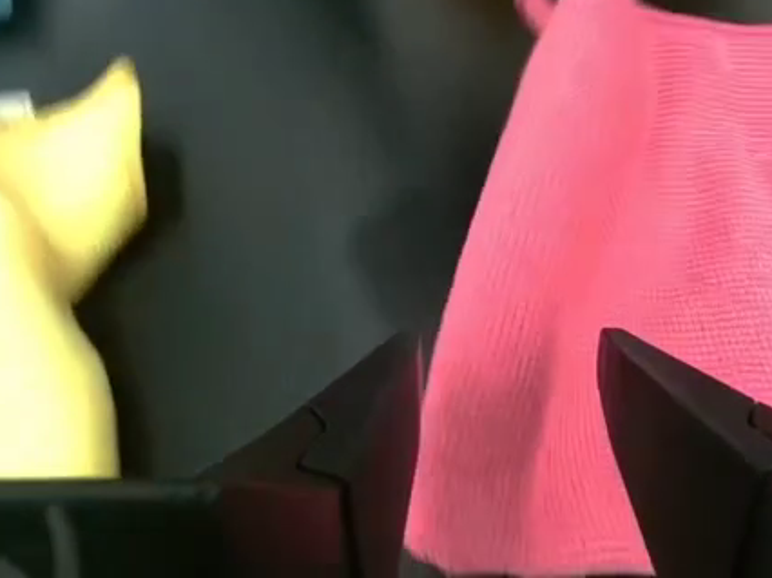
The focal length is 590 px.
Which way should the gripper drift, left or right, to bump into the yellow towel located at column 9, row 205?
(a) left
(b) right
-> (a) left
Would tapping the pink towel located at column 718, row 214 from the left move it closer to the middle of the image?
(a) yes
(b) no
-> (b) no
